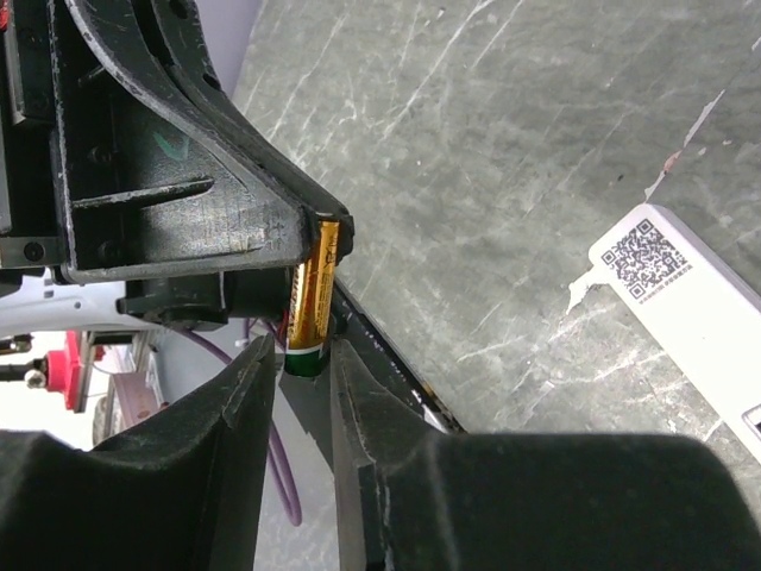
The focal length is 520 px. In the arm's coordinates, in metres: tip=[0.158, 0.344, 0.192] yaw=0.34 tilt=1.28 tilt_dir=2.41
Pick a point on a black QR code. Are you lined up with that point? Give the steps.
Black QR code: at (646, 261)
Where the gripper would land if lowered straight down: (626, 348)
Error right in the image ~ 0.022 m
Error up in the image ~ 0.037 m
Image right, in the arm's axes = (cos(yaw), sin(yaw)) = (cos(0.34), sin(0.34)) = (0.943, 0.333)
Image up, in the arm's axes = (-sin(yaw), cos(yaw)) = (-0.333, 0.943)
Move = error right * image right + error up * image up = 0.022 * (0.943, 0.333) + 0.037 * (-0.333, 0.943) = (0.008, 0.042) m
Goal = tip + move = (0.158, 0.344) + (0.008, 0.042) = (0.166, 0.386) m
Distance to move = sqrt(0.008**2 + 0.042**2) = 0.043 m
Lined up (within 0.02 m)? 0.043 >= 0.02, so no
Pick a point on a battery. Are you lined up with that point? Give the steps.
Battery: at (316, 273)
Where the gripper would land if lowered straight down: (626, 348)
Error right in the image ~ 0.022 m (measured in the arm's xy plane; from this camera angle, the point appears left of the landing spot)
Error up in the image ~ 0.019 m
Image right, in the arm's axes = (cos(yaw), sin(yaw)) = (cos(0.34), sin(0.34)) = (0.943, 0.333)
Image up, in the arm's axes = (-sin(yaw), cos(yaw)) = (-0.333, 0.943)
Move = error right * image right + error up * image up = 0.022 * (0.943, 0.333) + 0.019 * (-0.333, 0.943) = (0.014, 0.025) m
Goal = tip + move = (0.158, 0.344) + (0.014, 0.025) = (0.172, 0.369) m
Distance to move = sqrt(0.014**2 + 0.025**2) = 0.029 m
Lined up (within 0.02 m)? 0.029 >= 0.02, so no
